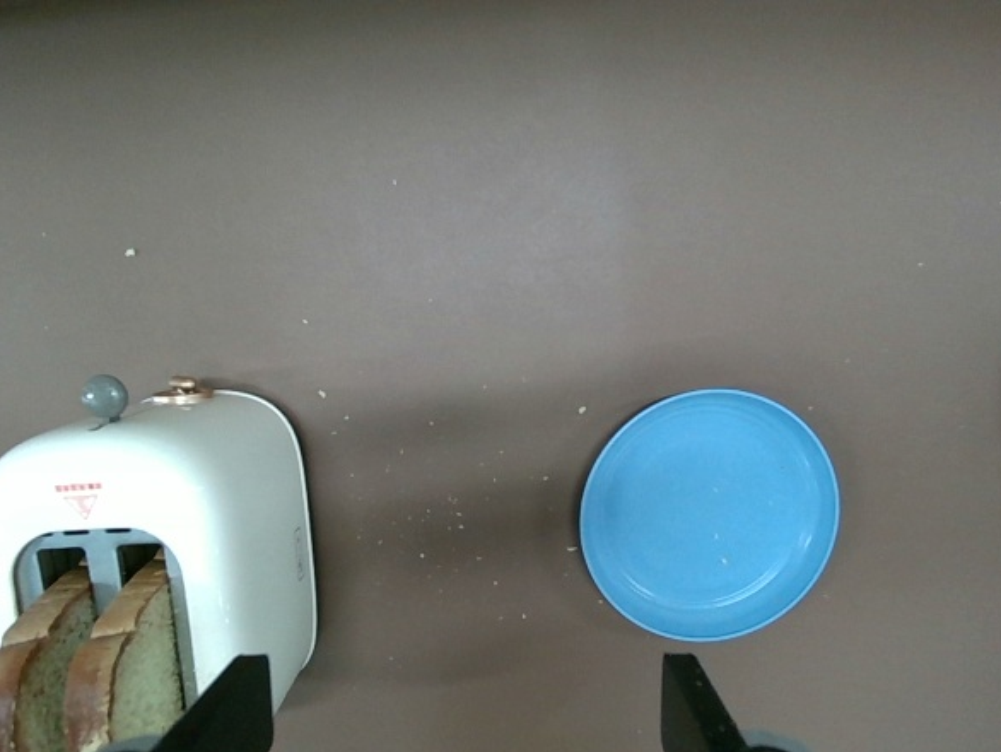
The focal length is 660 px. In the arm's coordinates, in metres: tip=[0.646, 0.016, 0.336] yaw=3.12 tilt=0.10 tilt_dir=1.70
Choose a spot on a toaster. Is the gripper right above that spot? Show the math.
Toaster: pixel (188, 470)
Spot straight below the gripper: (490, 413)
Error right in the image ≈ -0.156 m
Error up in the image ≈ 0.002 m
Image right, in the arm's axes = (cos(yaw), sin(yaw)) = (cos(3.12), sin(3.12)) = (-1.000, 0.022)
Image up, in the arm's axes = (-sin(yaw), cos(yaw)) = (-0.022, -1.000)
Move = error right × image right + error up × image up = -0.156 × (-1.000, 0.022) + 0.002 × (-0.022, -1.000) = (0.156, -0.005) m
New position = tip + move = (0.646, 0.016) + (0.156, -0.005) = (0.802, 0.011) m
Distance to move = √(0.156² + (-0.005)²) = 0.156 m
Lined up (within 0.02 m)? 0.156 ≥ 0.02, so no
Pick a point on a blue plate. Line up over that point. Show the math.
Blue plate: pixel (713, 494)
Spot straight below the gripper: (490, 413)
Error right in the image ≈ 0.171 m
Error up in the image ≈ -0.066 m
Image right, in the arm's axes = (cos(yaw), sin(yaw)) = (cos(3.12), sin(3.12)) = (-1.000, 0.022)
Image up, in the arm's axes = (-sin(yaw), cos(yaw)) = (-0.022, -1.000)
Move = error right × image right + error up × image up = 0.171 × (-1.000, 0.022) + (-0.066) × (-0.022, -1.000) = (-0.170, 0.070) m
New position = tip + move = (0.646, 0.016) + (-0.170, 0.070) = (0.476, 0.086) m
Distance to move = √((-0.170)² + 0.070²) = 0.184 m
Lined up to begin with (within 0.02 m)? 0.184 ≥ 0.02, so no
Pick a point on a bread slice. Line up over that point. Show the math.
Bread slice: pixel (17, 684)
Spot straight below the gripper: (490, 413)
Error right in the image ≈ -0.211 m
Error up in the image ≈ -0.079 m
Image right, in the arm's axes = (cos(yaw), sin(yaw)) = (cos(3.12), sin(3.12)) = (-1.000, 0.022)
Image up, in the arm's axes = (-sin(yaw), cos(yaw)) = (-0.022, -1.000)
Move = error right × image right + error up × image up = -0.211 × (-1.000, 0.022) + (-0.079) × (-0.022, -1.000) = (0.213, 0.074) m
New position = tip + move = (0.646, 0.016) + (0.213, 0.074) = (0.859, 0.090) m
Distance to move = √(0.213² + 0.074²) = 0.225 m
Lined up to begin with (within 0.02 m)? 0.225 ≥ 0.02, so no
